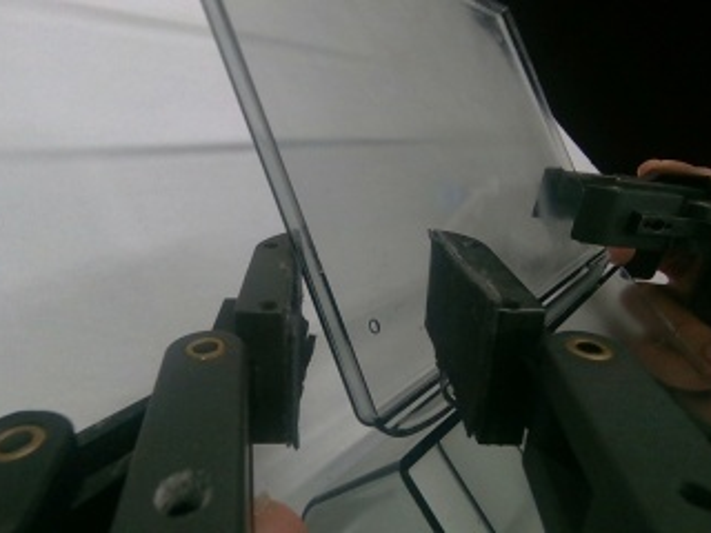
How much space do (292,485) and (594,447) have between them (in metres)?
0.079

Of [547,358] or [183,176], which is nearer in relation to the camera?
[547,358]

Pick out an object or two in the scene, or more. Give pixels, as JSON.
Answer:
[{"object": "lid", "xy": [403, 143]}]

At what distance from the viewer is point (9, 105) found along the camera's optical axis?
12.6 centimetres

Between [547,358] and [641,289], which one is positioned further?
[641,289]

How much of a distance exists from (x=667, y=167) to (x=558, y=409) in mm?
252

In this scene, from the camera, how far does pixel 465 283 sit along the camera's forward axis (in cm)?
8.8

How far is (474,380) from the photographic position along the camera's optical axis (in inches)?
3.17

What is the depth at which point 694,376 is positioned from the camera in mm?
254

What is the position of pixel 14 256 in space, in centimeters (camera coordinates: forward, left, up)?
(10.6, 8.0, 0.2)

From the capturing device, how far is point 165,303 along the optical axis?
124 mm

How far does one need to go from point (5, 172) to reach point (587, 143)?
0.574 m

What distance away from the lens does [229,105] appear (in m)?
0.188

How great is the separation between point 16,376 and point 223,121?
118 mm

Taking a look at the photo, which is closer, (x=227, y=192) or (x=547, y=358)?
(x=547, y=358)

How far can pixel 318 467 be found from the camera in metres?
0.120

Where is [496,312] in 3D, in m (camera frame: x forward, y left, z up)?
(0.076, -0.022, -0.007)

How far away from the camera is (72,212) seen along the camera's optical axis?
4.76 inches
